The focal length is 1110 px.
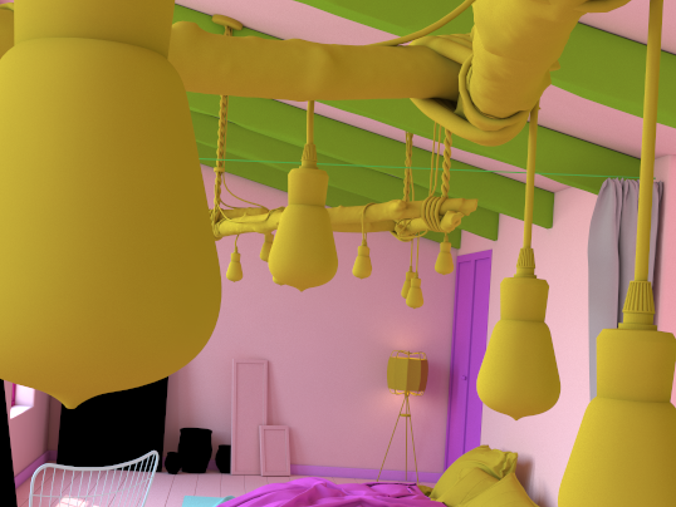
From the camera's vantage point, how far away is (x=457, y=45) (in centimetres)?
161

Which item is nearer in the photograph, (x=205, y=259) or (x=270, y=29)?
(x=205, y=259)

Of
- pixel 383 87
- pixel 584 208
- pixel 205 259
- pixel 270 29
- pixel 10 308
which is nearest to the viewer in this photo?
pixel 10 308

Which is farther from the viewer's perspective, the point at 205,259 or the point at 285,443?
the point at 285,443

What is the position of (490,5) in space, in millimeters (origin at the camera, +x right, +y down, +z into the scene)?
(133, -218, 1011)

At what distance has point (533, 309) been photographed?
138 centimetres

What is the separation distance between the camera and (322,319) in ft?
41.3

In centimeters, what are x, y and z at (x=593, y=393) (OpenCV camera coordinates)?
(153, 85, 684)

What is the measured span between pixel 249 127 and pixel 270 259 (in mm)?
7405

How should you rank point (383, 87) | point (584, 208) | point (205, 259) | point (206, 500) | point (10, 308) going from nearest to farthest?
point (10, 308)
point (205, 259)
point (383, 87)
point (584, 208)
point (206, 500)

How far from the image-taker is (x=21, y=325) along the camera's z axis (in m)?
0.34

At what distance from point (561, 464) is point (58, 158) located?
27.5ft

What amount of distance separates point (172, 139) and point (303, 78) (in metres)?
1.19

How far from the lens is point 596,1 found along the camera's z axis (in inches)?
34.3

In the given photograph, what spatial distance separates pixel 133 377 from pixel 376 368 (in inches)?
486

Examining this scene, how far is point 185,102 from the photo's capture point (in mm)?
384

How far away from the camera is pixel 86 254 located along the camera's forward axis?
34cm

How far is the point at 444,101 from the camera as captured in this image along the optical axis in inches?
67.4

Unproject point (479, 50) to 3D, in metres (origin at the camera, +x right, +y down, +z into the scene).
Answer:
(0.14, -0.21, 1.16)

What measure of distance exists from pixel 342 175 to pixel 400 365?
97.8 inches

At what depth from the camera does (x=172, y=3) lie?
39 centimetres

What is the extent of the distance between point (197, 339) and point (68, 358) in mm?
47

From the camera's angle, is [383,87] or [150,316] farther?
[383,87]
